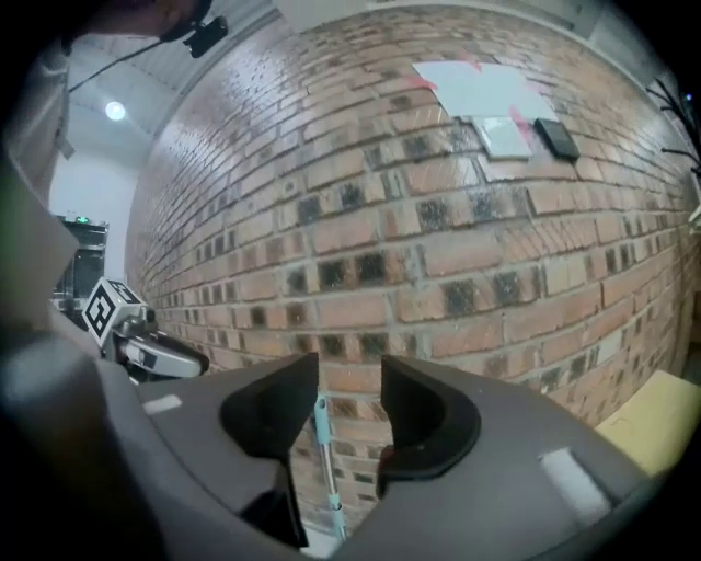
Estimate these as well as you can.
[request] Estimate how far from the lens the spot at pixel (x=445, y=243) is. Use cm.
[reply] Roughly 21.8 centimeters.
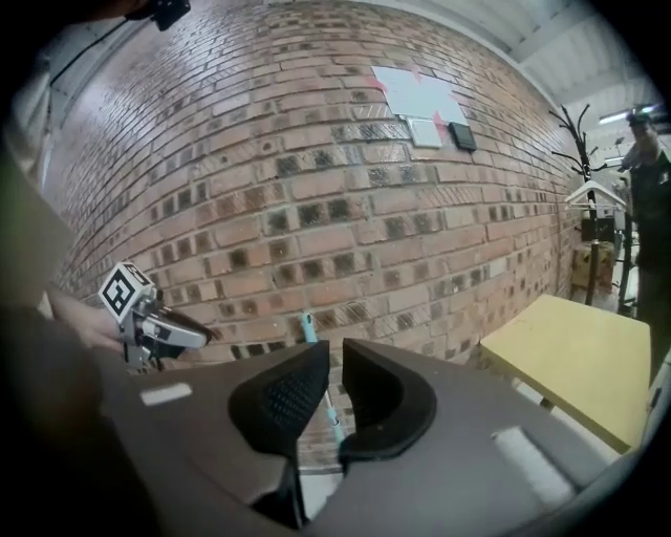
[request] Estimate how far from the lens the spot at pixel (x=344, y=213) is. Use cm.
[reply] Roughly 34.2 centimeters.
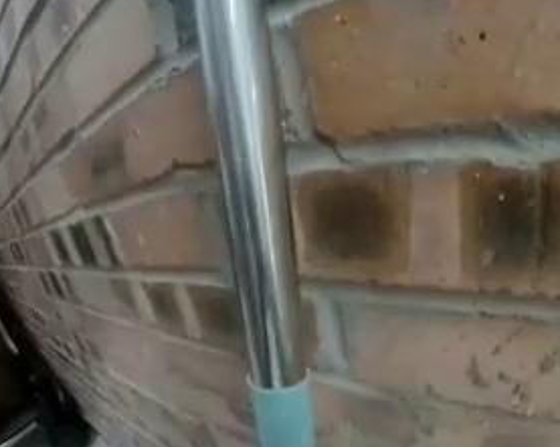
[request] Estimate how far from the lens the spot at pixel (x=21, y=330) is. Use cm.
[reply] Roughly 108.1 centimeters.
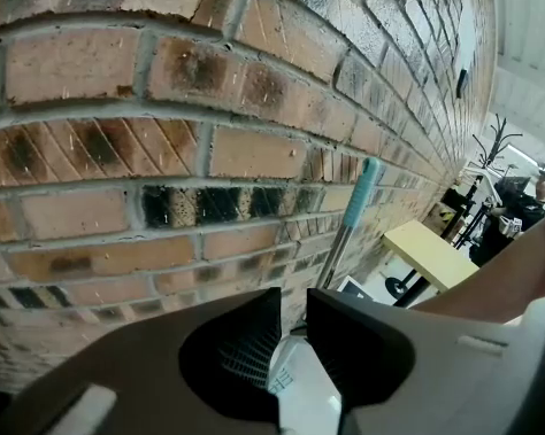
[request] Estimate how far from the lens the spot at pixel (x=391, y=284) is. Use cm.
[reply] Roughly 145.4 centimeters.
